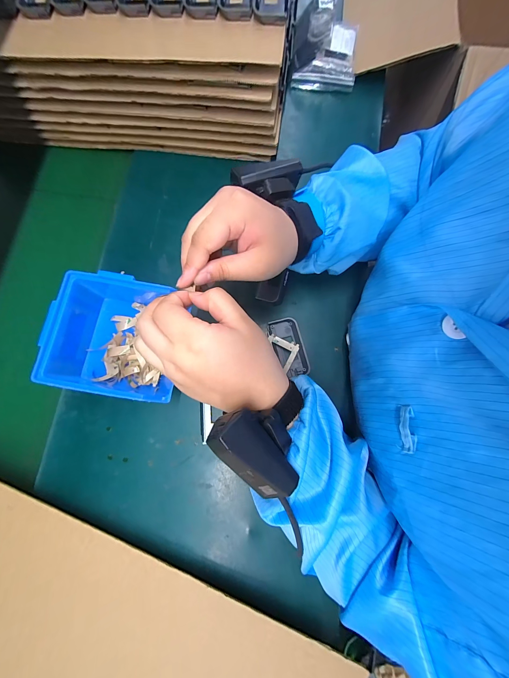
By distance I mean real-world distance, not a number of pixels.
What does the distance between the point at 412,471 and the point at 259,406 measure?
0.382ft

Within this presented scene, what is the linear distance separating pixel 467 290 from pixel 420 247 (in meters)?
0.064

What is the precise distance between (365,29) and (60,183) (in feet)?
2.203

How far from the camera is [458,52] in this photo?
1.159 feet

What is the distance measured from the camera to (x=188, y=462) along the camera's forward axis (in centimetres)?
30.1

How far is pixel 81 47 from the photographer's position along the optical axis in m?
0.291

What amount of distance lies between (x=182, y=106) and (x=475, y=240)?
1.170 feet

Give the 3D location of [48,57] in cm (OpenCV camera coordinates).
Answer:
(-22.7, -31.0, 29.2)

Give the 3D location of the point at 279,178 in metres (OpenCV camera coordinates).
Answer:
(0.024, -0.158, 0.259)

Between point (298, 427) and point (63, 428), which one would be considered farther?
point (63, 428)

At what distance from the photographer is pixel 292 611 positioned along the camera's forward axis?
256 millimetres

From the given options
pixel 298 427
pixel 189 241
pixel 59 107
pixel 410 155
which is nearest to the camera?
pixel 298 427

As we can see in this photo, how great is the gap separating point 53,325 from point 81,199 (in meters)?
0.231

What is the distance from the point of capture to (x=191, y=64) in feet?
0.938

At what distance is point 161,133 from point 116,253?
17.6 centimetres

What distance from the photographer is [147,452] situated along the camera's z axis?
299 mm

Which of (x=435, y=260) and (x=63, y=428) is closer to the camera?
(x=435, y=260)

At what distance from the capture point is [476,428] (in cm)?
16.3

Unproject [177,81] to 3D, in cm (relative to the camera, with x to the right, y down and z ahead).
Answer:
(-8.8, -29.4, 30.2)

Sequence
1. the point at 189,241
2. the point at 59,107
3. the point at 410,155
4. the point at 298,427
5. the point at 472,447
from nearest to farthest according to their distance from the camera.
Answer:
the point at 472,447 → the point at 298,427 → the point at 189,241 → the point at 410,155 → the point at 59,107

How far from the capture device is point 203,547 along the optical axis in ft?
0.910

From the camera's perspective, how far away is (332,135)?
398 millimetres
